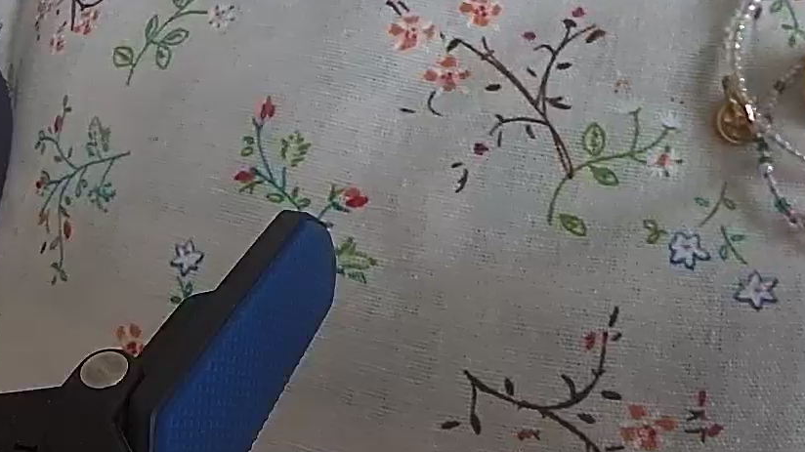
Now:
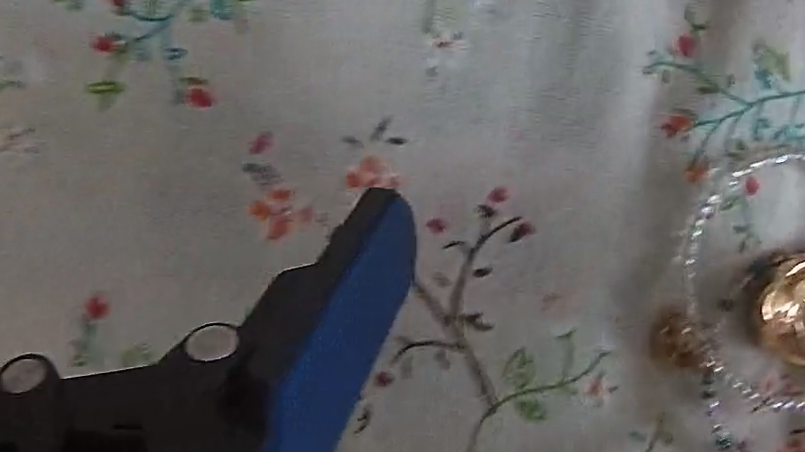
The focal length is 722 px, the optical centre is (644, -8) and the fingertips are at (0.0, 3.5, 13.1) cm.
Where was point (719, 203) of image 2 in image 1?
[766, 5]
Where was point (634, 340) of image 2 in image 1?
[696, 119]
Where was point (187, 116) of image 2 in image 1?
out of view
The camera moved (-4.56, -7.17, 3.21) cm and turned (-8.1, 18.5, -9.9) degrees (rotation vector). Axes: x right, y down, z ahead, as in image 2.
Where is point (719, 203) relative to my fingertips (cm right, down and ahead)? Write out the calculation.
In image 1: (766, 5)
Lens distortion: small
Corrected for the turn = (766, 5) rotated by (8.1, -18.5, 9.9) degrees = (537, -97)
Disparity in y = -97 - 203 = -300 px
Pixels from centre = -97 - (-8) = -89 px
Depth = (focal length · move down - pixels from centre · move ahead) / disparity = (722 · (-7.17) - (-89) · 3.21) / (-300) = (-5176.74 - (-285.69)) / (-300) = -4891.05 / (-300) = 16.3 cm
Right of the camera ≈ 1.8 cm
Down from the camera ≈ 4.9 cm
Offset = (right, down, depth) - fingertips = (1.8, 4.9, 16.3) - (0.0, 3.5, 13.1) = (1.8, 1.4, 3.2) cm
Between the fingers? no
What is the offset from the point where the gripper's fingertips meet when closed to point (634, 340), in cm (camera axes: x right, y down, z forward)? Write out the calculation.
In image 1: (696, 119)
Lens distortion: too large to triangulate
Depth ≈ 14.2 cm
Right of the camera ≈ -0.2 cm
Down from the camera ≈ 7.4 cm
Offset = (right, down, depth) - fingertips = (-0.2, 7.4, 14.2) - (0.0, 3.5, 13.1) = (-0.2, 3.9, 1.1) cm
Between the fingers? no
